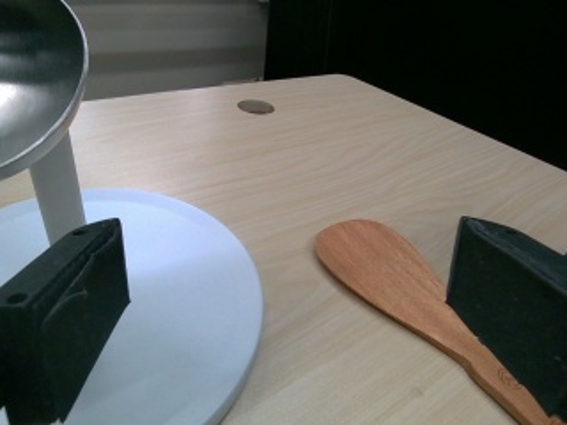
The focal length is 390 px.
### What's the camera depth reading for the spatula blade? Use a full sentence.
The picture puts the spatula blade at a depth of 10.4 in.

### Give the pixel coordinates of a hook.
I can't see the hook here.

### How far is pixel (75,185) from pixel (160,110)? Use a full sentence.
The 3D distance between pixel (75,185) and pixel (160,110) comes to 12.0 in.

